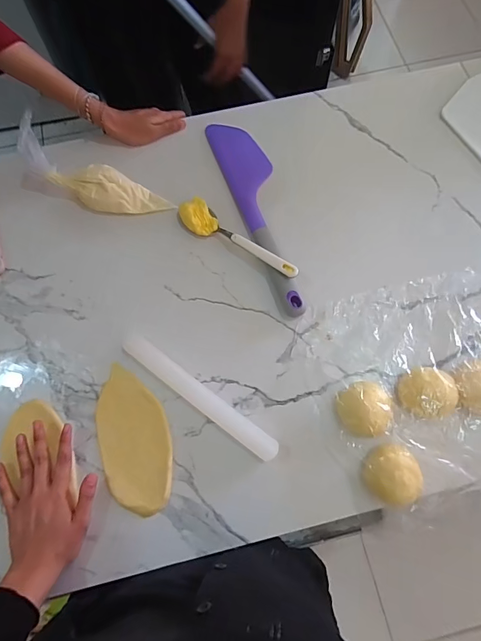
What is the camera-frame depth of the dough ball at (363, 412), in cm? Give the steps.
Edge pixels: (334, 409), (393, 409)
Actual span parallel to the image plane ~ 6.9 cm
Span in pixels = 393 - 334 = 59 px
Focal length ~ 390 px
Depth = focal length * actual span / span in pixels = 390 * 6.9 / 59 = 45.6 cm
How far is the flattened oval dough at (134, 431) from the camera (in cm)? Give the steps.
Edge pixels: (119, 364), (147, 516)
Actual span parallel to the image plane ~ 18.7 cm
Span in pixels = sqrt((147 - 119)**2 + (516 - 364)**2) = 155 px
Depth = focal length * actual span / span in pixels = 390 * 18.7 / 155 = 47.1 cm
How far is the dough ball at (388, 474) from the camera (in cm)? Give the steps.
Edge pixels: (392, 443), (393, 506)
Actual span parallel to the image plane ~ 7.0 cm
Span in pixels = sqrt((393 - 392)**2 + (506 - 443)**2) = 63 px
Depth = focal length * actual span / span in pixels = 390 * 7.0 / 63 = 43.3 cm
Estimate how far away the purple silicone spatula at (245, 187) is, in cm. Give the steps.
Edge pixels: (219, 124), (303, 313)
Actual span parallel to the image plane ~ 28.8 cm
Span in pixels = sqrt((303 - 219)**2 + (313 - 124)**2) = 207 px
Depth = focal length * actual span / span in pixels = 390 * 28.8 / 207 = 54.3 cm
